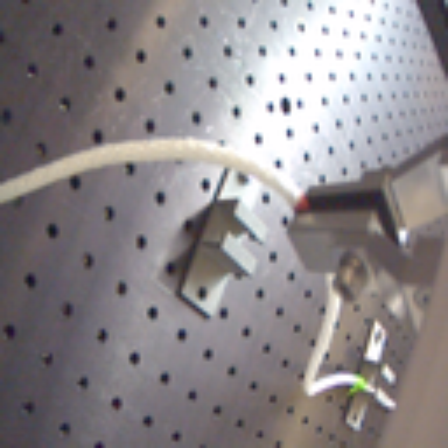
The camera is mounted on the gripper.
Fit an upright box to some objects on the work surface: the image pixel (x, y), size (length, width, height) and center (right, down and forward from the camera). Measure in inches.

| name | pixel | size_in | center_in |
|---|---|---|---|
| gray metal bracket | [218, 253] | [3.2, 1.3, 1.2] | [0.2, 0.3, 9.7] |

